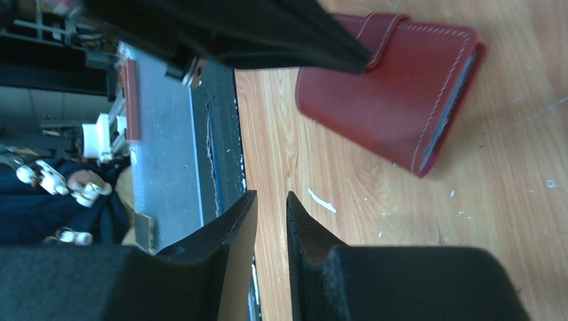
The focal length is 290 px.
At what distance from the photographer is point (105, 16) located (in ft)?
0.288

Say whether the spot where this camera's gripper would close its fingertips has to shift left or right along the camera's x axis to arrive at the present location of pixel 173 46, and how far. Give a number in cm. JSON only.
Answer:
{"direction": "left", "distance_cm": 3.9}

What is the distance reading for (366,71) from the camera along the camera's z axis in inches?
6.56

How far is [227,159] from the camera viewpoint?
0.356m

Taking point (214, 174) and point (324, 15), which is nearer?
point (324, 15)

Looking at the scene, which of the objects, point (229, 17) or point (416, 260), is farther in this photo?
point (229, 17)

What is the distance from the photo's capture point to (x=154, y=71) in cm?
58.9

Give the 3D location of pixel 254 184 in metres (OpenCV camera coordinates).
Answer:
(-0.028, 0.027, 0.308)

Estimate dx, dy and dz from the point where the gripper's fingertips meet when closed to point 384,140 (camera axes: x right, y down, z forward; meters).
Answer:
(0.064, -0.030, 0.014)

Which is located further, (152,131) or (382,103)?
(152,131)

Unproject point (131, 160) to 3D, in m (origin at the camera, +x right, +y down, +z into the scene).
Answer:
(-0.405, 0.004, 0.776)

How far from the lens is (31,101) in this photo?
11.670 feet

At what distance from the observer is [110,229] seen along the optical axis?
0.952 m

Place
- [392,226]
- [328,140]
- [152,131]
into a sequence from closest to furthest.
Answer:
[392,226], [328,140], [152,131]

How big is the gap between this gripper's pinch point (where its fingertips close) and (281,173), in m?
0.123

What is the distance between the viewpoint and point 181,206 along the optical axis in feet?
1.573

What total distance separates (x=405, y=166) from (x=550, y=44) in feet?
0.260

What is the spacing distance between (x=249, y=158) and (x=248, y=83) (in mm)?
82

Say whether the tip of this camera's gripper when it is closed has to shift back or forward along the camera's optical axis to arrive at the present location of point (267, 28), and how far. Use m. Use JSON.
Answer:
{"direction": "back", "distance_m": 0.032}

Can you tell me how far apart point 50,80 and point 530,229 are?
480.0cm

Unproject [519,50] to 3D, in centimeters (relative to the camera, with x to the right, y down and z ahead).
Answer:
(11.0, -5.0, 13.2)

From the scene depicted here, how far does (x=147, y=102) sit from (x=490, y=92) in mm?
645

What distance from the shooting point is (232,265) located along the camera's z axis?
0.258 feet

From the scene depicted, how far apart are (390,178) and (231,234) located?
12.9 cm

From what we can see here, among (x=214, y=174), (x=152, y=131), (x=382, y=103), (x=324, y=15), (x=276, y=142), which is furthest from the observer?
(x=152, y=131)

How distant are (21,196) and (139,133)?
1.800ft

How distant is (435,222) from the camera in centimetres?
16.3
